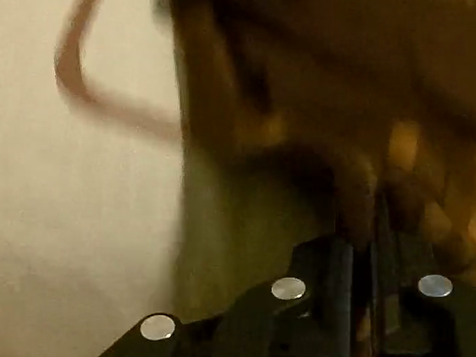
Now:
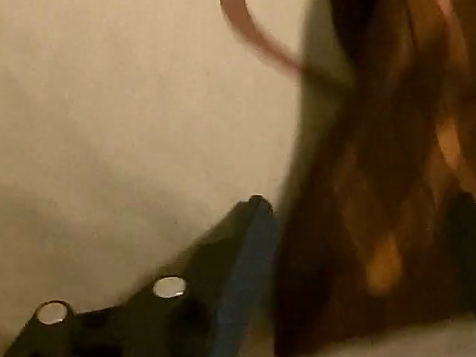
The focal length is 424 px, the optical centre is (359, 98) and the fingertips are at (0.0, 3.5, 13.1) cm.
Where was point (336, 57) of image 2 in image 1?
[195, 102]
